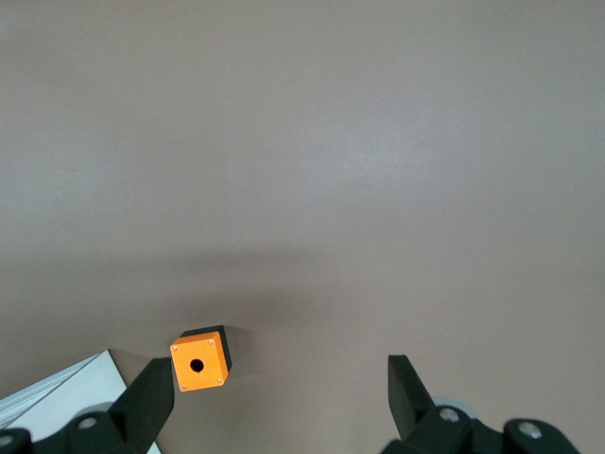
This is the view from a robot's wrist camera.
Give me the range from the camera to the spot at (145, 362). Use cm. Estimated at 63.8 cm.
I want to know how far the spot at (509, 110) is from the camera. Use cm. Roughly 57.4 cm.
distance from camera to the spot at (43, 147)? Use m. Around 0.605 m.
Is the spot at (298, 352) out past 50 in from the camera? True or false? False.
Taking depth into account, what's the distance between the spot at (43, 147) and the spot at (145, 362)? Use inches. Straight line: 15.9 in.
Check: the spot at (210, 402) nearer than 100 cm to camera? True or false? True.
